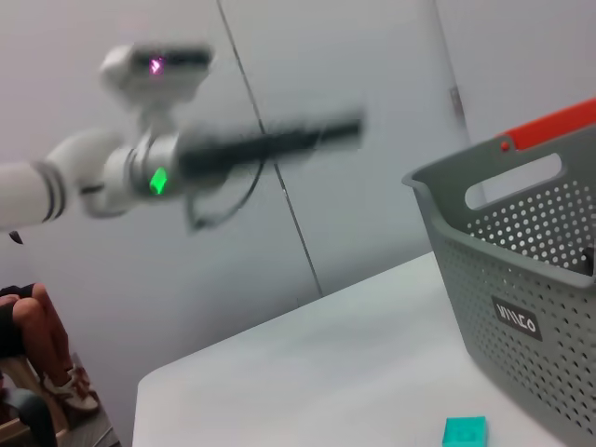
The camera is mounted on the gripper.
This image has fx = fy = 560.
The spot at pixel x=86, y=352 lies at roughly 929 millimeters from the camera.
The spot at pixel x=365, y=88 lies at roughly 872 millimeters from the camera.
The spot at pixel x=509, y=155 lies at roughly 586 millimeters from the camera.
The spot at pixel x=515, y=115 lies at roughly 775 millimeters from the camera.
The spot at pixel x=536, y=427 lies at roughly 458 millimeters from the camera.
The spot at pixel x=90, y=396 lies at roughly 2503 millimeters from the camera.
